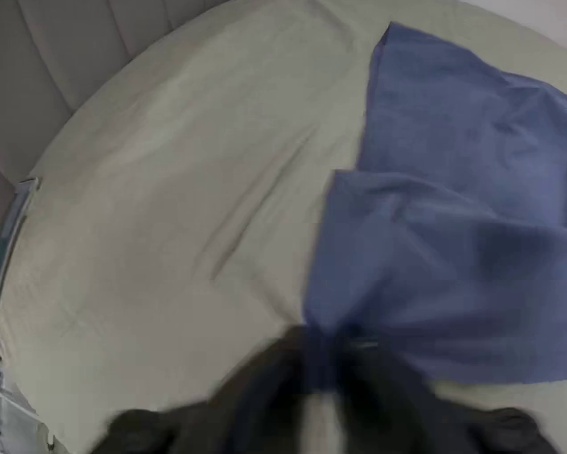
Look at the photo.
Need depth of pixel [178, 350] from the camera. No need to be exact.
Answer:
13cm
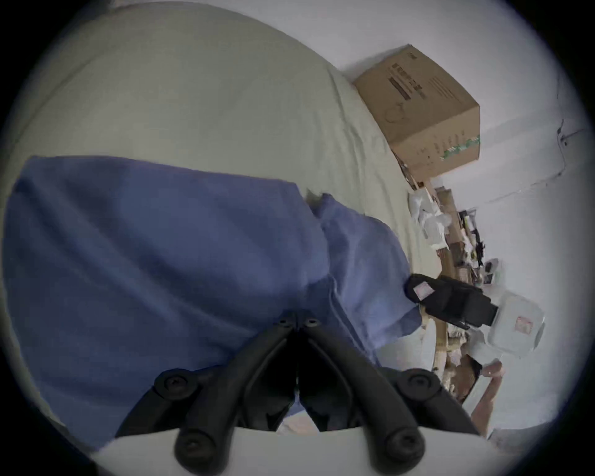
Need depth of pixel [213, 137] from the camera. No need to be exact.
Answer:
12cm
